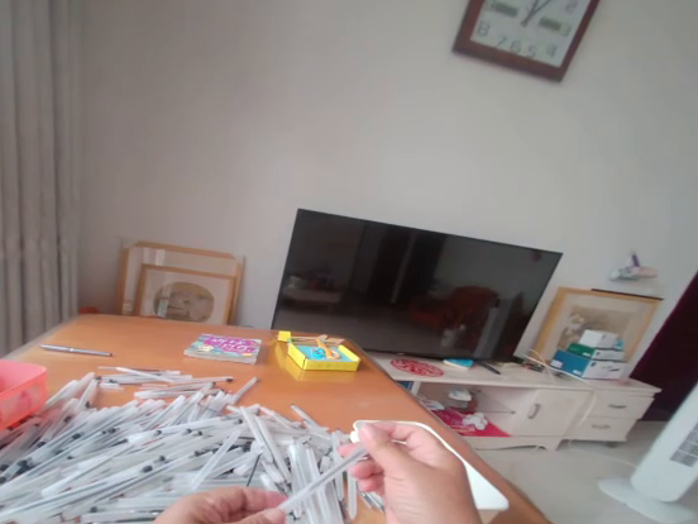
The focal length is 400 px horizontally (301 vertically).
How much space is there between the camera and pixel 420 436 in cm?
33.0

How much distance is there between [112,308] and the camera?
1.774 metres

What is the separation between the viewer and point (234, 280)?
5.914 feet

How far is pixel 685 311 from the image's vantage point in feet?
10.163

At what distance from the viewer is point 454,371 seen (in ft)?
6.295

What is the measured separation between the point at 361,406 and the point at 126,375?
1.484ft

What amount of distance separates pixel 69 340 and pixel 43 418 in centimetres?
42.3

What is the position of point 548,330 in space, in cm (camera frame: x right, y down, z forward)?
(118.9, 55.5, 253.0)

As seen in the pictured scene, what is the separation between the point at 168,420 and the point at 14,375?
0.260 metres

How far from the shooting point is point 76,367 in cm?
67.6

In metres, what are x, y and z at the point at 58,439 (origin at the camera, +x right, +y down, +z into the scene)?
(-0.359, 0.282, 0.407)

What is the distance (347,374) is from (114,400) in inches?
20.04

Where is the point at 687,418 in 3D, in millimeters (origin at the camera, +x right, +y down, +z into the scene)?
(1462, 904, 1775)

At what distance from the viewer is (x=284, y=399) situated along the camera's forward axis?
68.3cm

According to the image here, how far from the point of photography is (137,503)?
1.026ft

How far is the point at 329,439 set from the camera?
0.497 m
